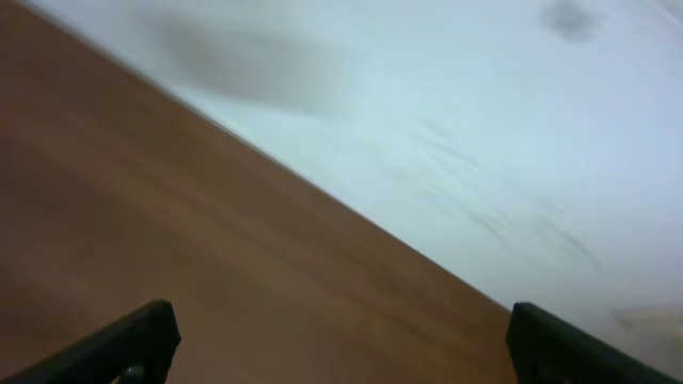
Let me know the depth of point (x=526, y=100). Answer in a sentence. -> The depth at point (x=526, y=100) is 26.5 cm.
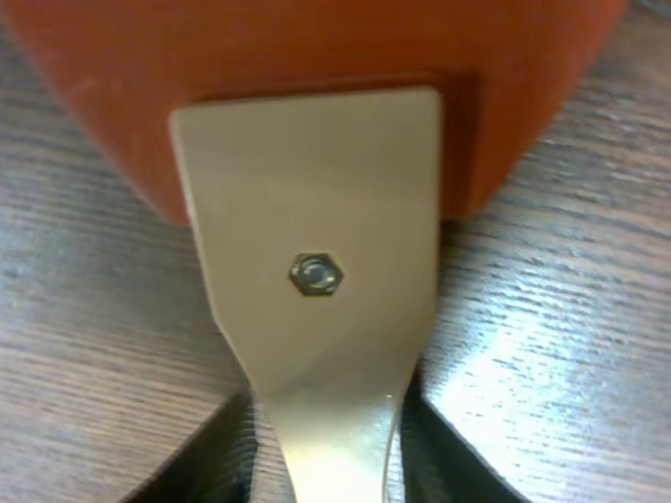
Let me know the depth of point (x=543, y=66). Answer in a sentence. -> The depth at point (x=543, y=66) is 5.5 cm.
